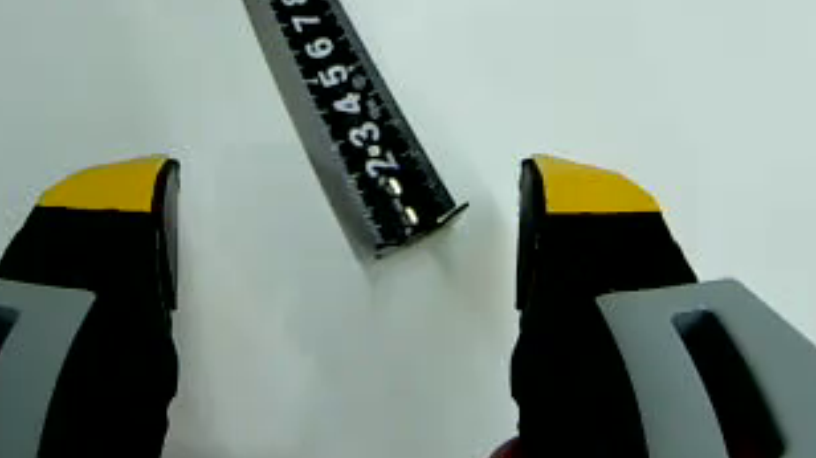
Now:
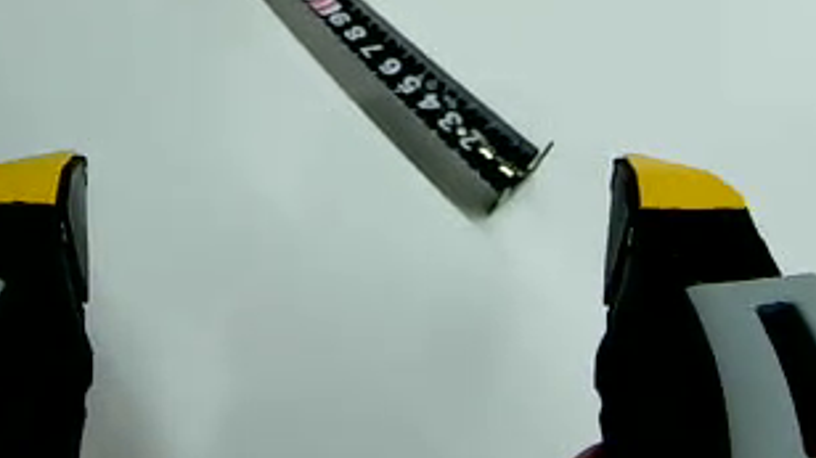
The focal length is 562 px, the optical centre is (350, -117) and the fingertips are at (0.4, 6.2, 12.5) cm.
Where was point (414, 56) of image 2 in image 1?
[350, 41]
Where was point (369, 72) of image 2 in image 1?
[290, 51]
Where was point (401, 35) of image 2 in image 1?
[343, 10]
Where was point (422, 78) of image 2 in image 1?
[351, 70]
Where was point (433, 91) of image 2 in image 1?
[357, 90]
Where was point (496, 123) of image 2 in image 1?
[416, 152]
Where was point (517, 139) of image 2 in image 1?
[434, 180]
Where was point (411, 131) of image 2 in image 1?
[317, 136]
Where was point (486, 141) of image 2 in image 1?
[398, 171]
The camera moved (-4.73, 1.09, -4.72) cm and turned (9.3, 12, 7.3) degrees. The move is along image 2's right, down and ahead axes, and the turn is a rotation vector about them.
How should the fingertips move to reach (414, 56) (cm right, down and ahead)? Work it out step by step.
In image 1: (350, 41)
Lens distortion: small
Corrected for the turn = (350, 41) rotated by (-9.3, -12, -7.3) degrees = (255, 156)
Disparity in x = 255 - 414 = -159 px
Pixels from centre = 255 - 350 = -95 px
Depth = (focal length × move right - pixels from centre × move ahead) / disparity = (562 × (-4.73) - (-95) × (-4.72)) / (-159) = (-2658.26 - 448.4) / (-159) = -3106.66 / (-159) = 19.5 cm
Right of the camera ≈ 2.3 cm
Down from the camera ≈ 6.3 cm
From the fingertips = (right, down, depth) - fingertips = (2.3, 6.3, 19.5) - (0.4, 6.2, 12.5) = (1.9, 0.1, 7.0) cm
Between the fingers? no
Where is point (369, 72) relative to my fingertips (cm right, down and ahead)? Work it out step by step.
In image 1: (290, 51)
Lens distortion: small
Corrected for the turn = (290, 51) rotated by (-9.3, -12, -7.3) degrees = (189, 182)
Disparity in x = 189 - 369 = -180 px
Pixels from centre = 189 - 350 = -161 px
Depth = (focal length × move right - pixels from centre × move ahead) / disparity = (562 × (-4.73) - (-161) × (-4.72)) / (-180) = (-2658.26 - 759.92) / (-180) = -3418.18 / (-180) = 19.0 cm
Right of the camera ≈ 0.7 cm
Down from the camera ≈ 6.7 cm
From the fingertips = (right, down, depth) - fingertips = (0.7, 6.7, 19.0) - (0.4, 6.2, 12.5) = (0.3, 0.5, 6.5) cm
Between the fingers? no
